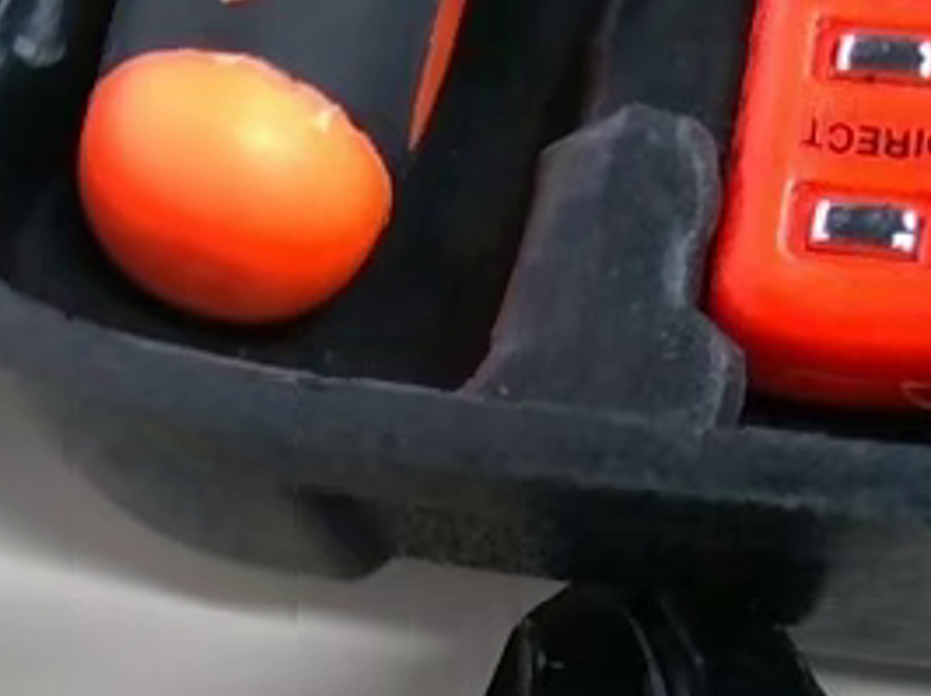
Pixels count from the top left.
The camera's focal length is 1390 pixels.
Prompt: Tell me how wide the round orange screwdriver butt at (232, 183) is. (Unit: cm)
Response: 2.2 cm

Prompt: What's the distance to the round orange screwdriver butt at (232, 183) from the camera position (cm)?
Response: 9.7 cm

